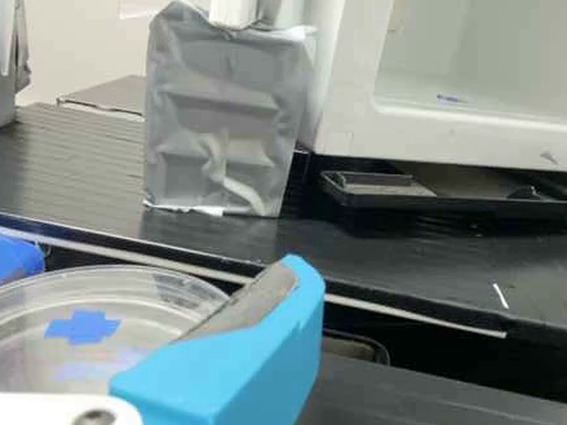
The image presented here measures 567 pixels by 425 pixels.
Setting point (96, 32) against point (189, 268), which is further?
point (96, 32)

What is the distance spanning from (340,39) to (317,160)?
11.5 cm

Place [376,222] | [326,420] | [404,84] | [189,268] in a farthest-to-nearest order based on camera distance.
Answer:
[404,84] > [376,222] > [189,268] > [326,420]

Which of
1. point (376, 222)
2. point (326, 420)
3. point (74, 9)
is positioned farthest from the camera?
point (74, 9)

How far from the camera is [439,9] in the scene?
64.3 cm

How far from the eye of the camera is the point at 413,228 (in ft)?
1.25

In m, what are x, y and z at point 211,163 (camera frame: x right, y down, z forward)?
(-0.044, -0.030, 0.344)

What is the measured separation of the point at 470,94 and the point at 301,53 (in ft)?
0.87

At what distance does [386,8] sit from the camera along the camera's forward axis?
0.34 metres

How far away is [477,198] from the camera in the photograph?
37.7 cm

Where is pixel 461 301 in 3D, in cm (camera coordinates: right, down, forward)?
(9.2, 4.6, 29.3)

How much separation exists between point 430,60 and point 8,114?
1.492ft

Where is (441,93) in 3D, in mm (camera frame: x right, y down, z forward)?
(139, -105, 500)

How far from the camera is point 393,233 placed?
0.37 metres

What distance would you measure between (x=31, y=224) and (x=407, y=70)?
483 millimetres

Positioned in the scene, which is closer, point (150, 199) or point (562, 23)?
point (150, 199)

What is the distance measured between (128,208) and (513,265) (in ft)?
0.78

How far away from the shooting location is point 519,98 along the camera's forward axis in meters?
0.57

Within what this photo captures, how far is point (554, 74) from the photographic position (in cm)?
54.5

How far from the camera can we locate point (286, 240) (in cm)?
33.3

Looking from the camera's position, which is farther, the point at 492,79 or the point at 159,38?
the point at 492,79

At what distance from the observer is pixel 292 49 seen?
0.32 meters

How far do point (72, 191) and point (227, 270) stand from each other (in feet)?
0.41
